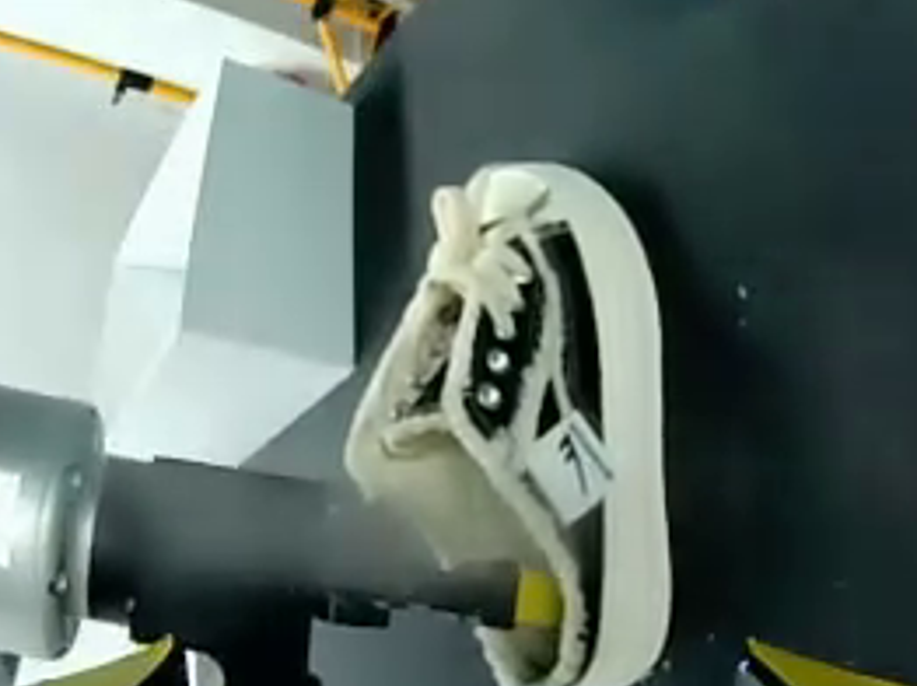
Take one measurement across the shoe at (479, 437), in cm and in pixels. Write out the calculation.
True span ~ 13.9 cm
Opposite edges: (347, 443), (658, 430)
Span in pixels = sqrt((658 - 347)**2 + (443 - 430)**2) = 311 px
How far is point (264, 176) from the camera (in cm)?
57.4
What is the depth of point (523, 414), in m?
0.290
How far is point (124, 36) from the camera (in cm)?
192.7
